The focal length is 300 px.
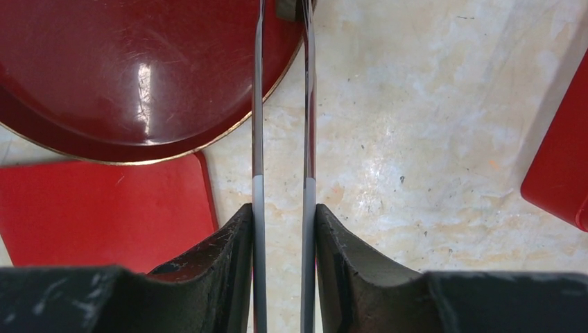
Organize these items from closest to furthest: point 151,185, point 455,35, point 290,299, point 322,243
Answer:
point 322,243, point 455,35, point 151,185, point 290,299

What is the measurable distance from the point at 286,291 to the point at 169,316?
25.9cm

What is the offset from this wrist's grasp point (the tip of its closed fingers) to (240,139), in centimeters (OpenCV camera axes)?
(-4.1, -4.4, 9.9)

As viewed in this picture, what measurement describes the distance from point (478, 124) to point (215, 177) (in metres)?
0.220

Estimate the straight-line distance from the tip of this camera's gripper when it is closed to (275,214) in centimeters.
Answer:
11.9

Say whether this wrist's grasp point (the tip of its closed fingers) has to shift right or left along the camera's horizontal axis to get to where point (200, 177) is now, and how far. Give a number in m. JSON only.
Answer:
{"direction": "left", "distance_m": 0.074}

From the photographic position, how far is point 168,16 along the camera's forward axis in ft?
0.729

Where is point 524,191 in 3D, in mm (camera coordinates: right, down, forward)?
(191, 19, 246)

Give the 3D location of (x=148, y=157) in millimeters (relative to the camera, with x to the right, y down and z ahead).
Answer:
(-115, -8, 234)

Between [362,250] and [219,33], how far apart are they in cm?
19.9

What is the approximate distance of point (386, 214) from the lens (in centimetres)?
26.1

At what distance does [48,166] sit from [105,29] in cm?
12.6

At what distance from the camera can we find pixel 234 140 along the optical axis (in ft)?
0.816

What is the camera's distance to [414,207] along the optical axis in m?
0.258

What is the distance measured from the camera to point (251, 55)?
0.226 metres

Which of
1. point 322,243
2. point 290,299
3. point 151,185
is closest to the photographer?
point 322,243

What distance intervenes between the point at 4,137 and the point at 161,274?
29.6 cm

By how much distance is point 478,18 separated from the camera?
21.6cm

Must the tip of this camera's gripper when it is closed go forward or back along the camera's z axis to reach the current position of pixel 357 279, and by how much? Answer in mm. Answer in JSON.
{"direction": "back", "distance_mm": 87}

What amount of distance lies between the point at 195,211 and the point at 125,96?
10.9cm

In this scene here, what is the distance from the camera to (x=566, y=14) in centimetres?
21.3

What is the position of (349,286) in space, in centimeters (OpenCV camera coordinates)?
(1.2, 2.5, 6.4)

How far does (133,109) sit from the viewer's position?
24.1cm

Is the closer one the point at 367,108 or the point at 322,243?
the point at 322,243

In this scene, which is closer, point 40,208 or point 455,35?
point 455,35

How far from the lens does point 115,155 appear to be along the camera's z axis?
23.7 cm

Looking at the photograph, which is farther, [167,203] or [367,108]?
[167,203]
